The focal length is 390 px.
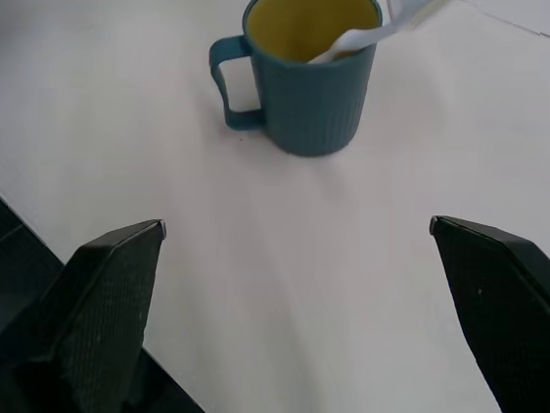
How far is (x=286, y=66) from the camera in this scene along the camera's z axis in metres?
0.207

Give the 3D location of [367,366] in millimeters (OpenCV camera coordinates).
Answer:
(52, 90, 217)

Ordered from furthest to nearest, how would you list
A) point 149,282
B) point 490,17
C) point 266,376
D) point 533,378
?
point 490,17 > point 266,376 > point 149,282 > point 533,378

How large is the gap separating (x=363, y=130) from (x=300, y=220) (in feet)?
0.286

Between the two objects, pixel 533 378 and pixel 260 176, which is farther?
pixel 260 176

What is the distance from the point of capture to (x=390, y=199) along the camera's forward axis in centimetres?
25.9

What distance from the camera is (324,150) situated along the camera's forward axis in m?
0.271

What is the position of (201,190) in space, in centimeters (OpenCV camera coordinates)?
(-5.2, -1.2, 27.5)

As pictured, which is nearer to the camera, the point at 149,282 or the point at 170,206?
the point at 149,282

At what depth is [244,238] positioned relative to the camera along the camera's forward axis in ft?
0.842

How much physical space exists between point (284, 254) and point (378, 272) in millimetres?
60

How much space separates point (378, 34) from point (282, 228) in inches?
5.12

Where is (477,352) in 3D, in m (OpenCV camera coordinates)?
(0.044, 0.032, 0.082)

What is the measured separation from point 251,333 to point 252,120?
0.148 m

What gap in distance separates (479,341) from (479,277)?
0.014 meters

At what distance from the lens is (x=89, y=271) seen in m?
0.069

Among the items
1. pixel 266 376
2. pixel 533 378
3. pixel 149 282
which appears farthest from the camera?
pixel 266 376

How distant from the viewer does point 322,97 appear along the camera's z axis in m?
0.223

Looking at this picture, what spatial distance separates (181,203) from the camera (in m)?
0.271

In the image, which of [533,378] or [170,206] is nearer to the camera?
[533,378]

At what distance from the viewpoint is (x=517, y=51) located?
1.030 feet

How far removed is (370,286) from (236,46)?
164 millimetres

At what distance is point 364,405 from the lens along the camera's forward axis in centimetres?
20.9
